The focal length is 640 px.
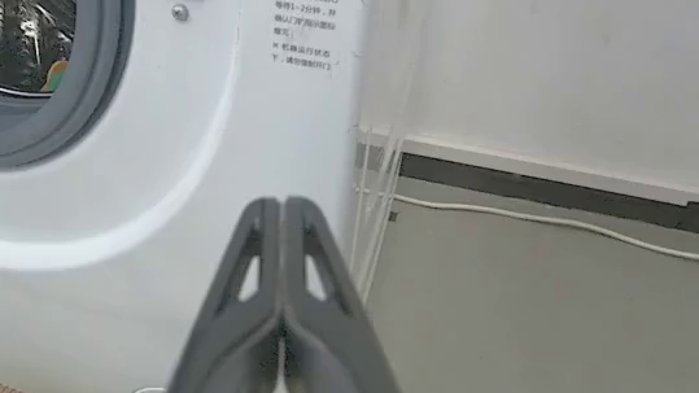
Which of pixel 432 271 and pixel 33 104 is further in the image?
pixel 432 271

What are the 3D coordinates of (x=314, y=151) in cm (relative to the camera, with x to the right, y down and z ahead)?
(-1.9, -2.4, 33.3)

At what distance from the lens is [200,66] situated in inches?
13.35

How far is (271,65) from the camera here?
309mm

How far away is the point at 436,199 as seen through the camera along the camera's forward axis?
3.126ft

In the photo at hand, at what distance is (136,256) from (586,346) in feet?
1.85

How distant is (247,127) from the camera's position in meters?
0.33

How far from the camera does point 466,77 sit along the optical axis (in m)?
0.88

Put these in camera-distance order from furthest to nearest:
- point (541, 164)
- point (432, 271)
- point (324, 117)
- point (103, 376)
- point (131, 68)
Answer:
point (541, 164) → point (432, 271) → point (103, 376) → point (131, 68) → point (324, 117)

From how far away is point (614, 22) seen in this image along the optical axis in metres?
0.79

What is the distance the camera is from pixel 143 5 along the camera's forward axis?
328 mm

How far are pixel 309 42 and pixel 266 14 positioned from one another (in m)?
0.02

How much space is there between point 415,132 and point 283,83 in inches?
25.35

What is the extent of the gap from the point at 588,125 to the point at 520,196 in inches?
5.45

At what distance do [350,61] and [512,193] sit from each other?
698 millimetres

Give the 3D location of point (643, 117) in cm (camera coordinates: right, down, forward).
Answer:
(36.8, -10.1, 85.4)

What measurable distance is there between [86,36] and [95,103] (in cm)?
4.5

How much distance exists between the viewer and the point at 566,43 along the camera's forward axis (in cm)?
81.9

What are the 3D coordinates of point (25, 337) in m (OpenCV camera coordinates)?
(-0.279, 0.122, 0.520)

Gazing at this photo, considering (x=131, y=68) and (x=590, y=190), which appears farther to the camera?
(x=590, y=190)

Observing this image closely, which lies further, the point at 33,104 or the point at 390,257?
the point at 390,257

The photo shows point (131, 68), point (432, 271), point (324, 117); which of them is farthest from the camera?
point (432, 271)

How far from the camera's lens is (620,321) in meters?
0.81
